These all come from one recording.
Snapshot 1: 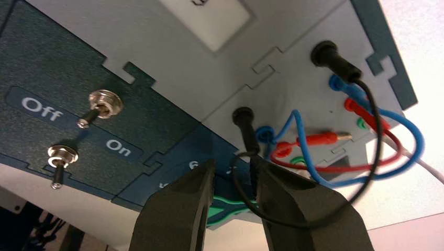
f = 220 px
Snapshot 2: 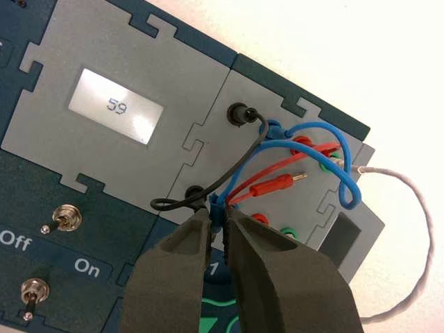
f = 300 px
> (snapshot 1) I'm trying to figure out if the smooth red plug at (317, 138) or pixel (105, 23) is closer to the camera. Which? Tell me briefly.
Looks like pixel (105, 23).
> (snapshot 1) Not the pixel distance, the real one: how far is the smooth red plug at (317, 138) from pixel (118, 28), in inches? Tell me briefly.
That's roughly 5.5 inches.
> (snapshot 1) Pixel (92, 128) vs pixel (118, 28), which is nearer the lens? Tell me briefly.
Pretty sure it's pixel (118, 28).
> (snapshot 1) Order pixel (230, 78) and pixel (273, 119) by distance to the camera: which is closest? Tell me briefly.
That would be pixel (230, 78).
